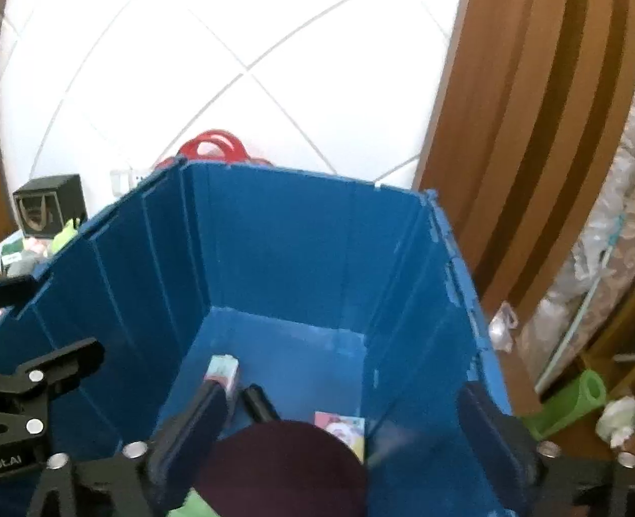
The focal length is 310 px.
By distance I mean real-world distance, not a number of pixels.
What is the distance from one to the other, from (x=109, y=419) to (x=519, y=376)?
1.08 meters

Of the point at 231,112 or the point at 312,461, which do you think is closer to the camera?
the point at 312,461

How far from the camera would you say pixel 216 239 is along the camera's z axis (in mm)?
527

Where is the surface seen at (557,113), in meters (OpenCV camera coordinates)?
(0.518, -0.348, 0.486)

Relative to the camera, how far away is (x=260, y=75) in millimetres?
635

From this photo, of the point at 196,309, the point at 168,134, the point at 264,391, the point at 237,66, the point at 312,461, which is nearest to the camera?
the point at 312,461

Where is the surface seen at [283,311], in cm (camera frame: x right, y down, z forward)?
(-6.5, 10.1, 58.9)

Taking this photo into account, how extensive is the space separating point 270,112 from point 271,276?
0.41 meters

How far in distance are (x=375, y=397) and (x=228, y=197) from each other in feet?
1.25

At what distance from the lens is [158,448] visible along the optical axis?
0.07 m

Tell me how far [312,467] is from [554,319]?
904mm

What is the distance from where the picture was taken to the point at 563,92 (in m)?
0.46

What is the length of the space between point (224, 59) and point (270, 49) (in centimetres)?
11.1

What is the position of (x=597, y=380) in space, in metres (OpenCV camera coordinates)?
(1.002, 0.405, 0.712)

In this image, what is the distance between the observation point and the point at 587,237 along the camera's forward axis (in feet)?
2.06

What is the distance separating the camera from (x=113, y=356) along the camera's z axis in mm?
303

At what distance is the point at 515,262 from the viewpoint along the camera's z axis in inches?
27.78

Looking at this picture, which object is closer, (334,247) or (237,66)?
(334,247)

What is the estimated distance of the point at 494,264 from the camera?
730 millimetres

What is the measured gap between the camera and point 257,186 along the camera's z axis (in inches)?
18.60

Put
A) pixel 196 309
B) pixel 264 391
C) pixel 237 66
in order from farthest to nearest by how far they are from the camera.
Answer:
pixel 237 66
pixel 196 309
pixel 264 391

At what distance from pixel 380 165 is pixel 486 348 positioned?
63.0 centimetres
